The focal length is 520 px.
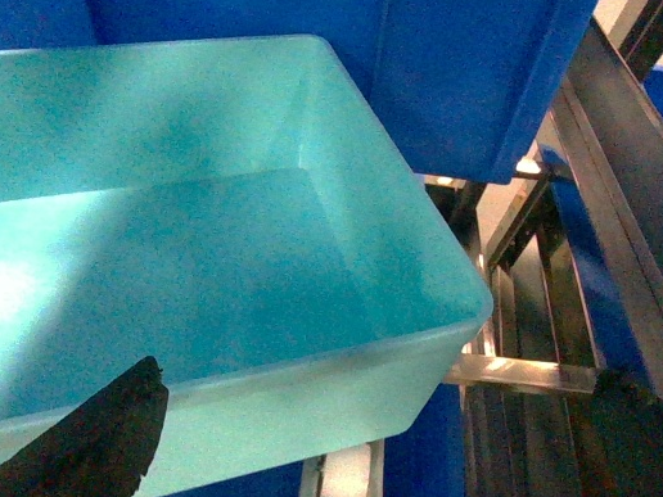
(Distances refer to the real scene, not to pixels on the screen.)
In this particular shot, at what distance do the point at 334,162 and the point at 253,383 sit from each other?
0.20m

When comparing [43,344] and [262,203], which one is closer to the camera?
[43,344]

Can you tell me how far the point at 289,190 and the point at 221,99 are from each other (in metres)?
0.07

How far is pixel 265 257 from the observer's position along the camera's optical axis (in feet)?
1.06

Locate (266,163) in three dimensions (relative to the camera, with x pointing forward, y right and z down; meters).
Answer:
(0.374, -0.046, -0.061)

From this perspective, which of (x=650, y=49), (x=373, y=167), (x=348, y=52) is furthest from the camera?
(x=650, y=49)

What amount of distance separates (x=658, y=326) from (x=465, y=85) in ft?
0.65

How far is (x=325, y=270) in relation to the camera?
12.44 inches

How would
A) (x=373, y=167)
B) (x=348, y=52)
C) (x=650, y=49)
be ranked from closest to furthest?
(x=373, y=167), (x=348, y=52), (x=650, y=49)

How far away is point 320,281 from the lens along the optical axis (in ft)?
1.02

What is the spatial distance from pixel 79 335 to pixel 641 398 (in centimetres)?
26.6

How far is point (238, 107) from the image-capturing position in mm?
341

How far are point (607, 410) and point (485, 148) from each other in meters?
0.32

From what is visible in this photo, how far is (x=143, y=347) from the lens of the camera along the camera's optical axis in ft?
0.90

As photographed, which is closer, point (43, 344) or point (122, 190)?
point (43, 344)

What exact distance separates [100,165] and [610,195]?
15.07 inches

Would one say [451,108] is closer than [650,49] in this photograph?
Yes

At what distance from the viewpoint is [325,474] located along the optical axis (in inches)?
9.52

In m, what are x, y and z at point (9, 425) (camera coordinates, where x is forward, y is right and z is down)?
(0.126, -0.080, 0.044)

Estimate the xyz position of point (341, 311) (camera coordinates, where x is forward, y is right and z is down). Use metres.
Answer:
(0.294, 0.006, 0.036)

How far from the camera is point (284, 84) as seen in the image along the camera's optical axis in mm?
337

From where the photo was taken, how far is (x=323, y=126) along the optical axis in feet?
1.08

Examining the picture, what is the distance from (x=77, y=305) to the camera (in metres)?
0.29
